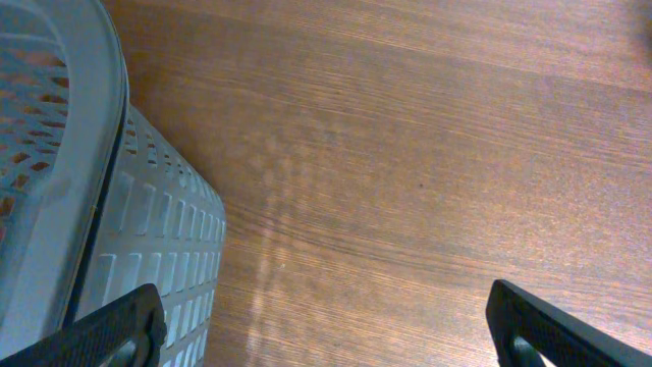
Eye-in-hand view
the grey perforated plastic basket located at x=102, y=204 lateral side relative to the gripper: left
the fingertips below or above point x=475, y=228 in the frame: below
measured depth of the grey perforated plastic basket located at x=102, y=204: 12.2 cm
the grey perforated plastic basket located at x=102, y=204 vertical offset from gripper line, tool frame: 1.2 cm up
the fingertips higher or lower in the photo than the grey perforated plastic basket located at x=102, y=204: lower
